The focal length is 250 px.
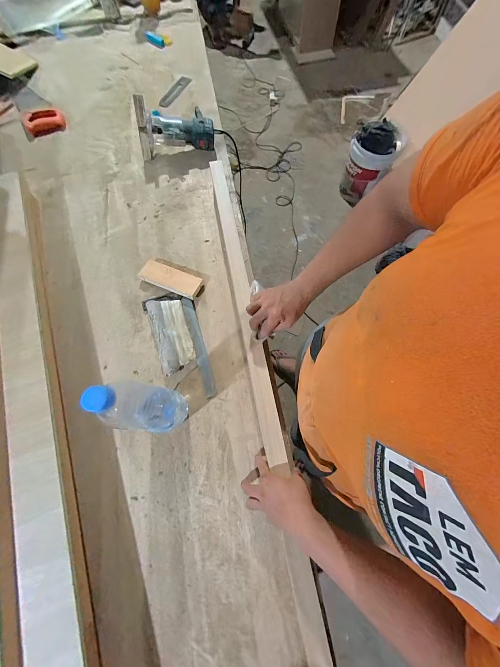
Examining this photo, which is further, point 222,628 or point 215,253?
point 215,253

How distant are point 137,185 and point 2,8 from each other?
3.717 feet

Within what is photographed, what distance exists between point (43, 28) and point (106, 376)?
168.3cm

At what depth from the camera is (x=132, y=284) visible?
28.55 inches

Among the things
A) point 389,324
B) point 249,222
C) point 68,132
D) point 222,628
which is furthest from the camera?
point 249,222

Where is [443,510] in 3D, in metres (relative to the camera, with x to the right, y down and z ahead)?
(0.128, 0.117, 0.168)

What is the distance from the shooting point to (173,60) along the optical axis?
1.09m

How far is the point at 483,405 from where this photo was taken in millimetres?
146

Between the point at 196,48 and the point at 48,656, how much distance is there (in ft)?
6.45

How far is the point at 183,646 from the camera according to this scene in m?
0.48

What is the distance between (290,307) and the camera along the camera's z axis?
0.52m

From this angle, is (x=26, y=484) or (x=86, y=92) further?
(x=86, y=92)

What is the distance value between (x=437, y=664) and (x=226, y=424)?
44.1cm

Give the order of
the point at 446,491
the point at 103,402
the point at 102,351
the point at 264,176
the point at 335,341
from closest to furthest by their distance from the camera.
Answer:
the point at 446,491 → the point at 103,402 → the point at 335,341 → the point at 102,351 → the point at 264,176

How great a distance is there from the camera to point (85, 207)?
0.81 m

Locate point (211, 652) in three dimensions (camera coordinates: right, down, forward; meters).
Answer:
(-0.074, 0.605, 0.482)

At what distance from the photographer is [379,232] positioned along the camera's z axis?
0.40 meters

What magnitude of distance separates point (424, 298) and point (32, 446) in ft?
2.33

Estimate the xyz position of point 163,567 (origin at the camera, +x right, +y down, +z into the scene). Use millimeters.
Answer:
(-175, 477, 517)

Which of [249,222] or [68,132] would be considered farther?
[249,222]

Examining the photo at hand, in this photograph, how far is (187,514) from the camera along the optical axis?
54.6cm

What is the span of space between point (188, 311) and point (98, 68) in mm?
1204

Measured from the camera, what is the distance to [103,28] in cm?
116.4
